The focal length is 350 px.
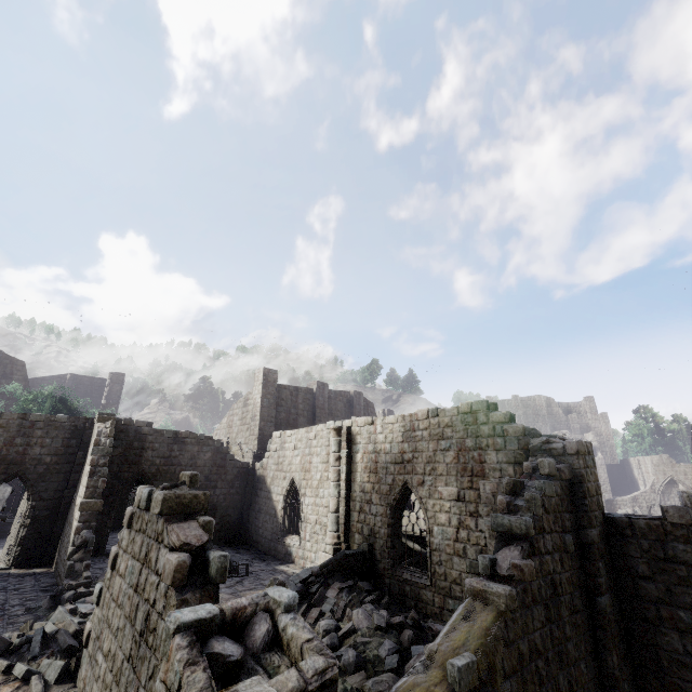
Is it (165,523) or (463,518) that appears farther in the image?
(463,518)

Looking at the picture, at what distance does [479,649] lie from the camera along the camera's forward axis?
5.71m

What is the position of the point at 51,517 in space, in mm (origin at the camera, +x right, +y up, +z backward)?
(-14330, -8335, -16828)

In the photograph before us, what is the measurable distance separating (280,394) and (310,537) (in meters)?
11.7

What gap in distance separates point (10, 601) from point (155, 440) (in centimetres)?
919

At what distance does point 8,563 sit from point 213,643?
1959 cm

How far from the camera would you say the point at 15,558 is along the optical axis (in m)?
15.7

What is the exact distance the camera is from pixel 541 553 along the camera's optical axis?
7.62 meters

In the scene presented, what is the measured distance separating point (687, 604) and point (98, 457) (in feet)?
65.4

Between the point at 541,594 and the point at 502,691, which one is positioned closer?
the point at 502,691

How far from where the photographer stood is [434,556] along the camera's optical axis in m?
12.1

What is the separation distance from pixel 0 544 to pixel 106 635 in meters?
21.8

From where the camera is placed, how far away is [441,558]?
11859 millimetres

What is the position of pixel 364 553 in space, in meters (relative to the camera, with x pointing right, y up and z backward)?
(0.77, -8.43, -14.09)

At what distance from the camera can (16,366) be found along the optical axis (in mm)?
33500

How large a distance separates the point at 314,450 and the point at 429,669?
13.7 metres

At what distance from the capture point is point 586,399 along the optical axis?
70500 millimetres

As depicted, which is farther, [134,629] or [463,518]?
[463,518]

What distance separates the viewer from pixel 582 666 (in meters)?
7.55

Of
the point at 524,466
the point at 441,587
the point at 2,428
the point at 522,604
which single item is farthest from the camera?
the point at 2,428

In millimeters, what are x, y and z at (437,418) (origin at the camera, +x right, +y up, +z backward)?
(3542, -2830, -13414)

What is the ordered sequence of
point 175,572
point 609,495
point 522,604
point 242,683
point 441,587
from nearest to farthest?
point 242,683 < point 175,572 < point 522,604 < point 441,587 < point 609,495

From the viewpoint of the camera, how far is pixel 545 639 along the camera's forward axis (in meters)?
6.93
